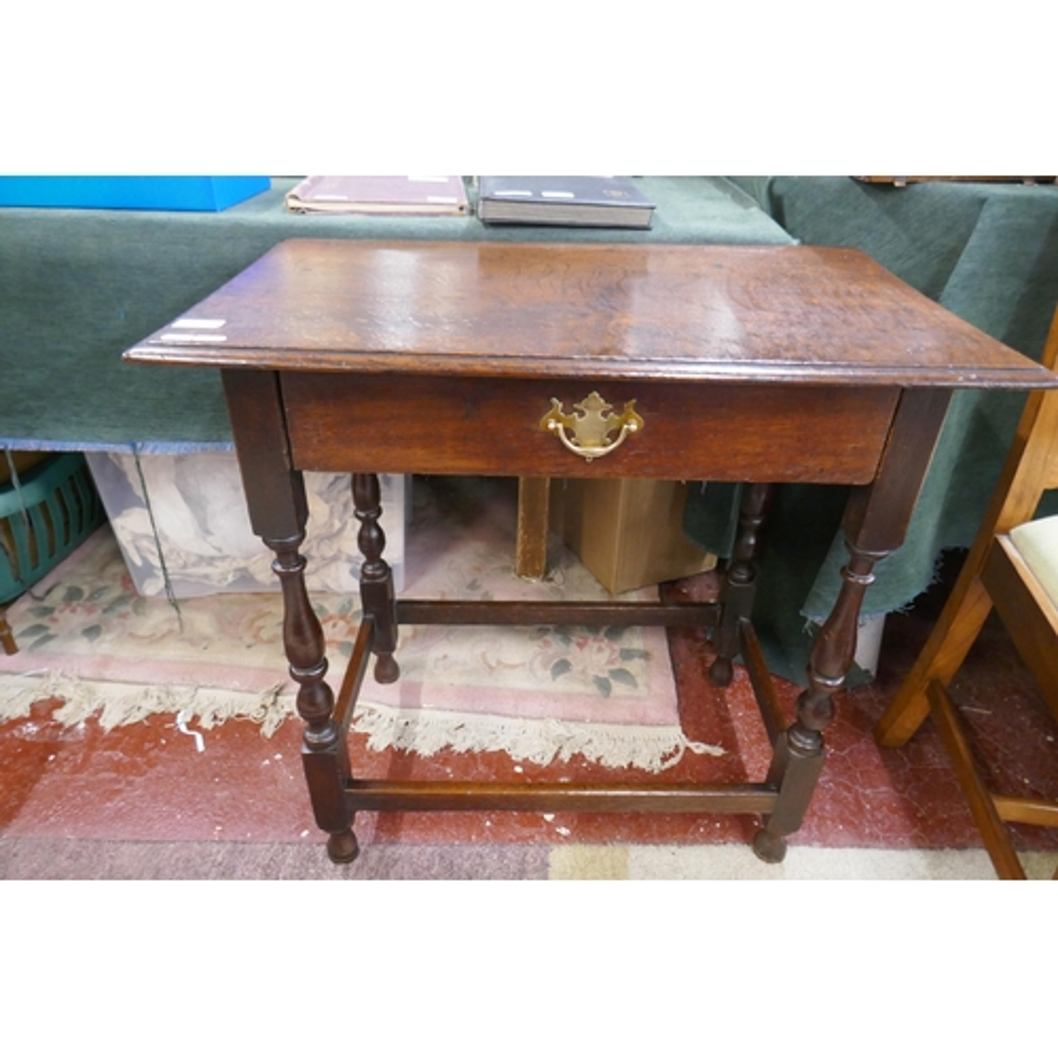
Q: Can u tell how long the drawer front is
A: 0.594 meters.
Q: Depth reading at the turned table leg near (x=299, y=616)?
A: 1.173 meters.
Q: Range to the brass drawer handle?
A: 1.024 meters.
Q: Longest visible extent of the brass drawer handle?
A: 0.099 meters.
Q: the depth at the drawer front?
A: 1.048 meters.
